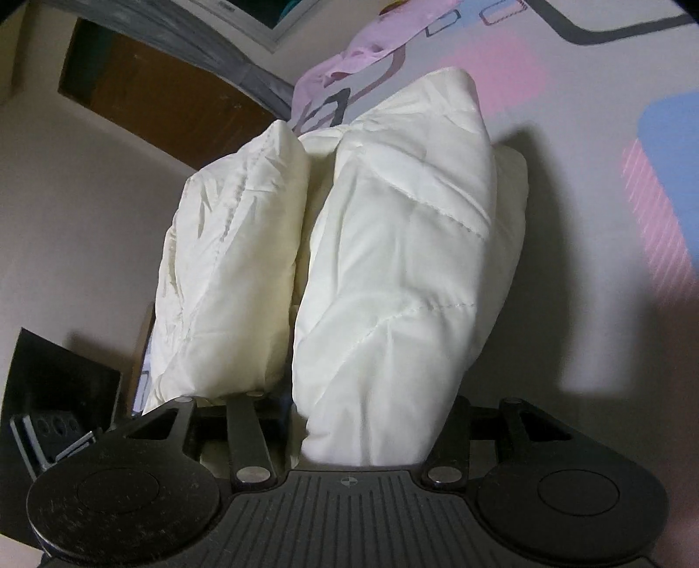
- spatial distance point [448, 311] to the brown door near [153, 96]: 252.4 cm.
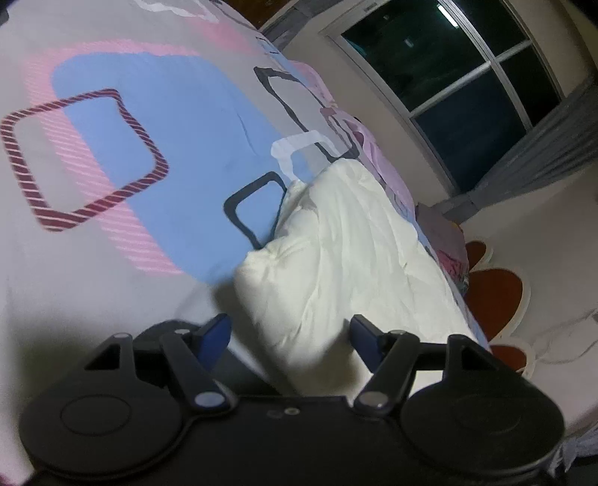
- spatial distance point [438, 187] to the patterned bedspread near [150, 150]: 223.2 cm.
